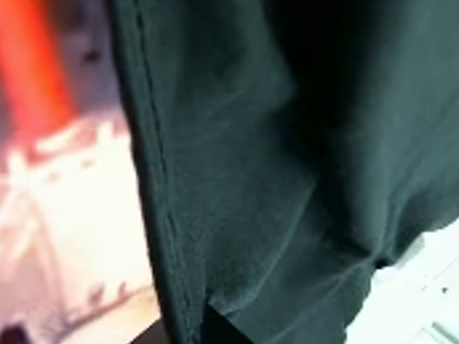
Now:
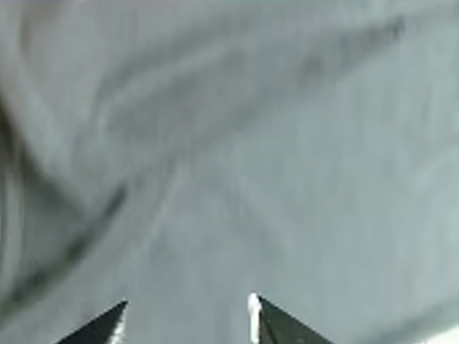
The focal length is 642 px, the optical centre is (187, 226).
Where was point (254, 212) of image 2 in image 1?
out of view
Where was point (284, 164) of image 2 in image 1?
out of view
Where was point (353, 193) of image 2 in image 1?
out of view
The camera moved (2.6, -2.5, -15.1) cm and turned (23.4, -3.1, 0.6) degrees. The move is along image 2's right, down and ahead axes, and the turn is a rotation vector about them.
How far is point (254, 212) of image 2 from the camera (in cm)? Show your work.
Same point in image 1: out of view, so can't triangulate
Depth by eye ≈ 33.0 cm
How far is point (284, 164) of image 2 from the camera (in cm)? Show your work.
Same point in image 1: out of view, so can't triangulate
Depth by eye ≈ 33.1 cm
